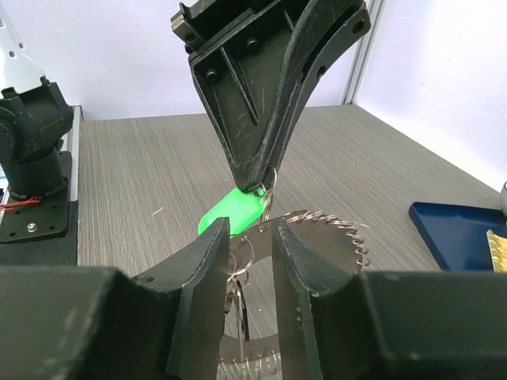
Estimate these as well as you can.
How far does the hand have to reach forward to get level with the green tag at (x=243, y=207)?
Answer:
About 1.9 centimeters along the axis.
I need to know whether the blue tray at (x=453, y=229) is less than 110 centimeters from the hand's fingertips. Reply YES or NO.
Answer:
YES
